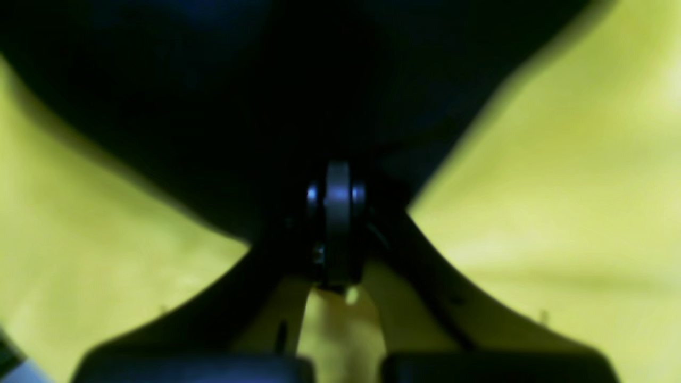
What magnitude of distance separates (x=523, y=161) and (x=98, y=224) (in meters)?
0.203

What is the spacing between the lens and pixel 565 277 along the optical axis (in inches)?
5.50

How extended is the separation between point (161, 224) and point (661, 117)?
0.239 meters

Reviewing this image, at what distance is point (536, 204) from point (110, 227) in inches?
7.94

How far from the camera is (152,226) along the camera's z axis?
0.452ft

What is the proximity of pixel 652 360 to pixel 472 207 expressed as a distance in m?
0.124

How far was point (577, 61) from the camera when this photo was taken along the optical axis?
0.442 feet

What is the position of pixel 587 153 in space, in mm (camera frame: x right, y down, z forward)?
(114, -18, 134)

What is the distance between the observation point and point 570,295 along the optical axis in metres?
0.141

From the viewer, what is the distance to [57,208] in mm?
135

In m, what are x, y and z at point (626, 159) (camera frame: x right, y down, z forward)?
(0.133, -0.015, 0.134)

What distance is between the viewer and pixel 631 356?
144mm

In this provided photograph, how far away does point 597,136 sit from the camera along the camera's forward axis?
0.134 meters

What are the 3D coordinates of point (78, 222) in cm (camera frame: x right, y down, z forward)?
(-12.4, 1.5, 13.6)

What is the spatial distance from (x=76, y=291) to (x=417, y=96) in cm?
18.6

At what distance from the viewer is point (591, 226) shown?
137mm

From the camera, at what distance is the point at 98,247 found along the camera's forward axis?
138mm

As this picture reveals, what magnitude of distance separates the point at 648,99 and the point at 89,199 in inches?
10.44
